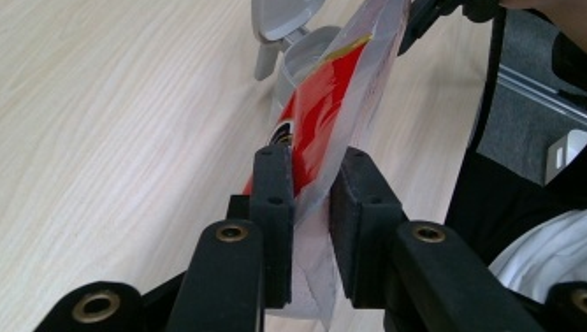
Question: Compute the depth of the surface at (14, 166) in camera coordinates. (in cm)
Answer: 32.7 centimeters

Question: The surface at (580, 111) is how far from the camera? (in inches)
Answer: 50.9 inches

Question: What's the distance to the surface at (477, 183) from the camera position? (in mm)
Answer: 487 millimeters

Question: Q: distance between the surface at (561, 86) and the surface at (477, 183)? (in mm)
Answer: 1123 millimeters

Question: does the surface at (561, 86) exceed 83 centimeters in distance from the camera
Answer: yes

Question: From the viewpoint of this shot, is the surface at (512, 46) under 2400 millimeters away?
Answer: yes

